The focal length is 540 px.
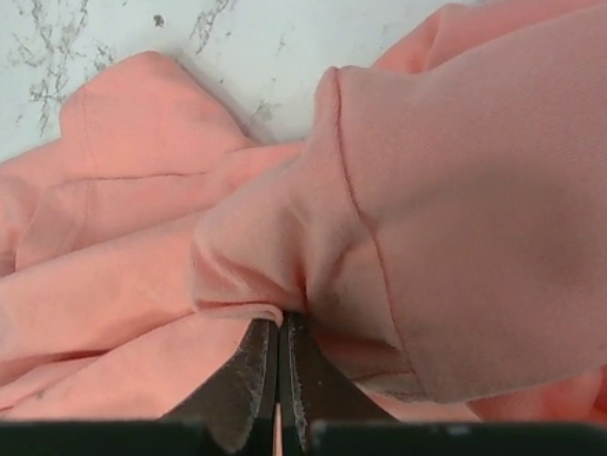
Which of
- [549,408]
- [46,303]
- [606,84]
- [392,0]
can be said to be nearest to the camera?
[606,84]

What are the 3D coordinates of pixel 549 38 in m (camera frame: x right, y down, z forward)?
(0.058, -0.045, 0.130)

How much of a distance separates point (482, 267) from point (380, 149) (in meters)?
0.036

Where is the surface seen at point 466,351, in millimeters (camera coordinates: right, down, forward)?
(39, 29, 128)

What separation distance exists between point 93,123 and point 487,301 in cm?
20.1

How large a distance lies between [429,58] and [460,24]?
0.013 meters

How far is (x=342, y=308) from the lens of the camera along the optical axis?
134 millimetres

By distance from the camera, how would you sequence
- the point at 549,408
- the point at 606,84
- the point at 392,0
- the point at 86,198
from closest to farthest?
the point at 606,84 → the point at 549,408 → the point at 392,0 → the point at 86,198

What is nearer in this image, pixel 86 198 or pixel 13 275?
pixel 13 275

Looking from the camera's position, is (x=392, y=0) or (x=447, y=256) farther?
(x=392, y=0)

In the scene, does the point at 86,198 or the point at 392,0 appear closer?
the point at 392,0

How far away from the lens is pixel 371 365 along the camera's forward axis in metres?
0.136

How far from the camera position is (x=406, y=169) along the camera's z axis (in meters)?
0.125

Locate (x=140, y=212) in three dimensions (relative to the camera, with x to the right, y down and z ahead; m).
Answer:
(-0.073, -0.007, 0.239)

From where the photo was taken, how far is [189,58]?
0.248 meters

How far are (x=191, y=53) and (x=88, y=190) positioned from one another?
8.1cm

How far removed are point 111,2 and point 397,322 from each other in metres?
0.232

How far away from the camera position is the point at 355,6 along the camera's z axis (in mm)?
212

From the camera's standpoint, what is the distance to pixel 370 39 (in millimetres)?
209

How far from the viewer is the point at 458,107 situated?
0.127 meters

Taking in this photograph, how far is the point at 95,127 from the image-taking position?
0.252m

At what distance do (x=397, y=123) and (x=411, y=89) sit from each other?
0.011 meters

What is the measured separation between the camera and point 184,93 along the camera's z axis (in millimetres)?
231
